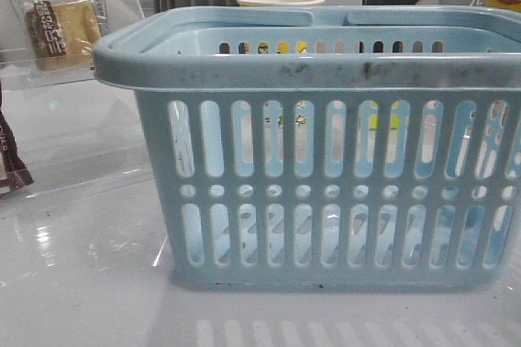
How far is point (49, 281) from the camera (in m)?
0.35
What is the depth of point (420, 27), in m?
0.44
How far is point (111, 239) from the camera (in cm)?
40.6
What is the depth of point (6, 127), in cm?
46.5
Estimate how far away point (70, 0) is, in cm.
53.8
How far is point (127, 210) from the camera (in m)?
0.45
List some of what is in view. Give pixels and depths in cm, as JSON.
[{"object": "packaged bread in clear wrapper", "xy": [63, 36], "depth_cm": 53.5}, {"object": "yellow popcorn paper cup", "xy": [279, 0], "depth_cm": 68.0}, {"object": "red snack packet", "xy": [14, 173], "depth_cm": 46.5}, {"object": "clear acrylic display shelf", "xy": [63, 126], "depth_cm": 66.8}]
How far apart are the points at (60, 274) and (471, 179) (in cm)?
31.9
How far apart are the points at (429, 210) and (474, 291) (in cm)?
8.8
